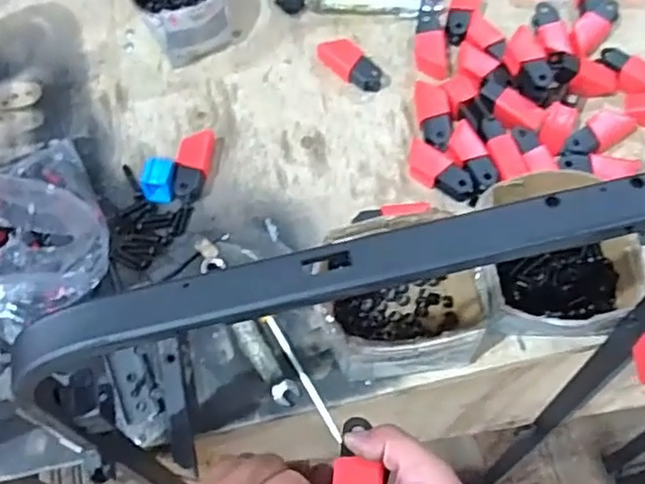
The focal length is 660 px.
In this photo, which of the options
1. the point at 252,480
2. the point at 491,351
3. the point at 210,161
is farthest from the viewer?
the point at 210,161

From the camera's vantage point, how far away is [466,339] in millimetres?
608

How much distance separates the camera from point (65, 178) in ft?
2.380

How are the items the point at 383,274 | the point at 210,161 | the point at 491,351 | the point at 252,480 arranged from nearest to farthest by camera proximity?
the point at 383,274, the point at 252,480, the point at 491,351, the point at 210,161

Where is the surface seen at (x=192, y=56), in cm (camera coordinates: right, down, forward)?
(-16.7, -23.7, 85.1)

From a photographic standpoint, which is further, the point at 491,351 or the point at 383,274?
the point at 491,351

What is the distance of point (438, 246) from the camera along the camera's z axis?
37.6cm

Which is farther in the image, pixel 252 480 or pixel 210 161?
pixel 210 161

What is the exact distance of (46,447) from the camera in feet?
2.102

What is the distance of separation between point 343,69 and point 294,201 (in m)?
0.186

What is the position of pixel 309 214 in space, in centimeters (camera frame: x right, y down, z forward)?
(-1.5, -3.1, 75.2)

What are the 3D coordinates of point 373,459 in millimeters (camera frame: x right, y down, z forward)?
(33, 144, 427)

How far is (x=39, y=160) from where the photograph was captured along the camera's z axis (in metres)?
0.746

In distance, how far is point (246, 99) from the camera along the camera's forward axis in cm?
82.2

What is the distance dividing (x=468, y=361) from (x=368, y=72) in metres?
0.376

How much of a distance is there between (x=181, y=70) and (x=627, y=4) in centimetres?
60.3

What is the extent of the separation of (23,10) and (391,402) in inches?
28.93

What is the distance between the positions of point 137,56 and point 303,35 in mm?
216

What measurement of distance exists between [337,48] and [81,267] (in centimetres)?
41.1

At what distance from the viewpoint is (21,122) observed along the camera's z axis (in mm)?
811

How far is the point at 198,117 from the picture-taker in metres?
0.809

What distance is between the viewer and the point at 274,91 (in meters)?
0.828

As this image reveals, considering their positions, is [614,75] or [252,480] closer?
[252,480]
